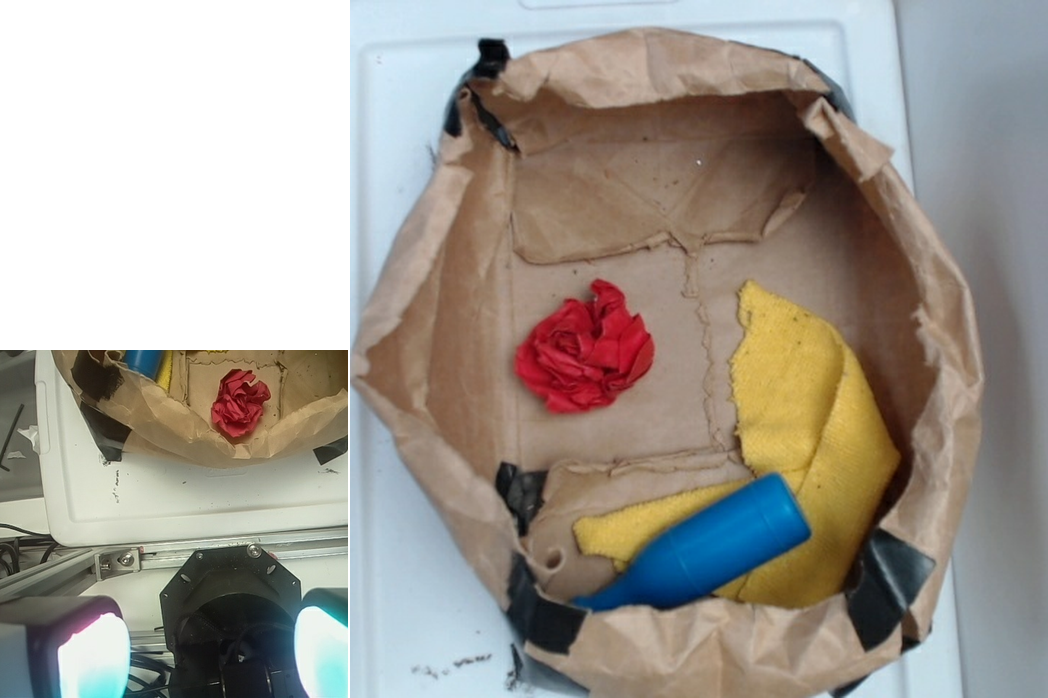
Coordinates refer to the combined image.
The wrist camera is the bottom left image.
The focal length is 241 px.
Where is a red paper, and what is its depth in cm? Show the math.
Location: (240, 403)
Endpoints: (218, 393), (262, 413)
Size in pixels = √((262 - 218)² + (413 - 393)²) = 48 px
Physical size ≈ 5.0 cm
Depth = focal length × physical size / size in pixels = 241 × 5.0 / 48 = 25.1 cm
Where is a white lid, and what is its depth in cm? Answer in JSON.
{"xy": [220, 499], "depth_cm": 26.6}
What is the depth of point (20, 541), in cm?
27.0
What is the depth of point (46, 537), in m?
0.269
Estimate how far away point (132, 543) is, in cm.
26.7
